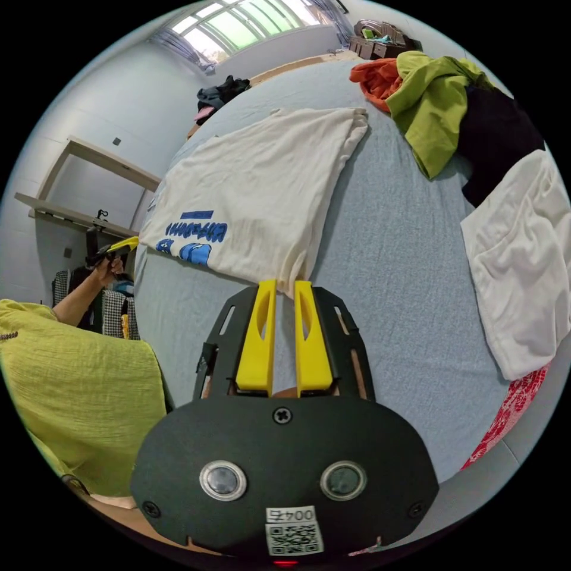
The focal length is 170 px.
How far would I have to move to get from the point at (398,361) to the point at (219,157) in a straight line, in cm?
About 50.4 cm.

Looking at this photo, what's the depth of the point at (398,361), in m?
Depth: 0.132 m.

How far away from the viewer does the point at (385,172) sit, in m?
Around 0.157 m.

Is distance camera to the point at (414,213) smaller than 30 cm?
Yes

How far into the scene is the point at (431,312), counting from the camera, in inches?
Roughly 4.9 in from the viewpoint.

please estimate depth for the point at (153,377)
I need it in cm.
Somewhere near 27.4 cm.

